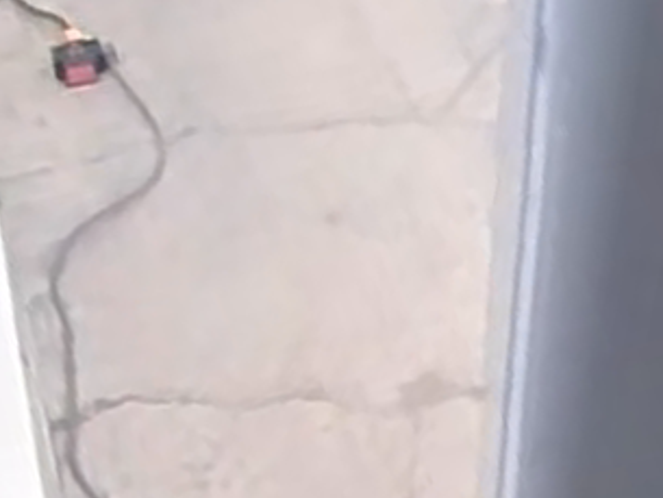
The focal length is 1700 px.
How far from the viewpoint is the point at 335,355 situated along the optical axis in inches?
83.37

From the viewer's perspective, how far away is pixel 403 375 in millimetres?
2104

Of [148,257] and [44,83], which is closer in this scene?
[148,257]

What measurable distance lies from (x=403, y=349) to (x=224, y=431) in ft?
0.835

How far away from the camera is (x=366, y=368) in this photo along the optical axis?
6.903ft

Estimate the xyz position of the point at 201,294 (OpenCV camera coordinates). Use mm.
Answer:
(-166, 58, 2198)

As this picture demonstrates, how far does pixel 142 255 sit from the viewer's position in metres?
2.304

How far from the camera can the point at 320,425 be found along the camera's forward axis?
204.1 cm

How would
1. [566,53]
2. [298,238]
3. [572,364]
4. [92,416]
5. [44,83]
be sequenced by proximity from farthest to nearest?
[44,83]
[298,238]
[92,416]
[572,364]
[566,53]

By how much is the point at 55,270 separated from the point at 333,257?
0.378 m

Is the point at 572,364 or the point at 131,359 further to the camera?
the point at 131,359

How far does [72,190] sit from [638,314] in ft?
7.435

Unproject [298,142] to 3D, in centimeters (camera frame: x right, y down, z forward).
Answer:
(-4.6, -15.4, 245.9)

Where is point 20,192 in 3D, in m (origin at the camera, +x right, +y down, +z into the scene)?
(-0.431, -0.079, 2.397)

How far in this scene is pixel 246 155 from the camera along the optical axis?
2447mm

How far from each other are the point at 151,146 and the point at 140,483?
603 mm

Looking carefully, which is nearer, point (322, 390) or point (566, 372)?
point (566, 372)

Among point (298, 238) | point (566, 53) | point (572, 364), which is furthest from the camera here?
point (298, 238)

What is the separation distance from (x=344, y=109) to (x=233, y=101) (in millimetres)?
164

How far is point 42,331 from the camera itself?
7.220 ft

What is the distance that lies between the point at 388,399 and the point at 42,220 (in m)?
0.599

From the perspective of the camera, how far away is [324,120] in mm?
2505

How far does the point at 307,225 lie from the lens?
90.89 inches
